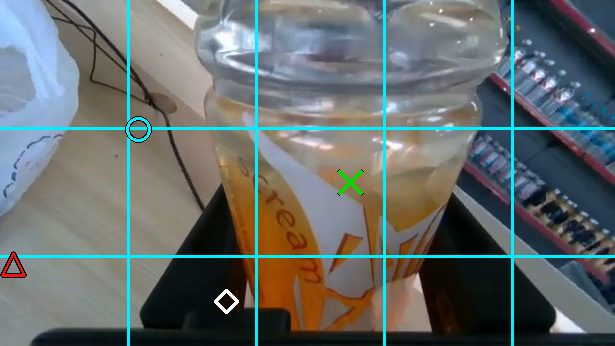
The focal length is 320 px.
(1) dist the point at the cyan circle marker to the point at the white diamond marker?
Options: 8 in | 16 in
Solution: 16 in
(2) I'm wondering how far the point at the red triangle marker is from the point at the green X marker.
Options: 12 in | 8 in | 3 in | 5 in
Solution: 12 in
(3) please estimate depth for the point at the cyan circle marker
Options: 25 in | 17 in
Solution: 17 in
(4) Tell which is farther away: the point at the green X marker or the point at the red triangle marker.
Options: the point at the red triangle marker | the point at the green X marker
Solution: the point at the red triangle marker
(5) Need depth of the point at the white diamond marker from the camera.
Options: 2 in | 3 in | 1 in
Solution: 3 in
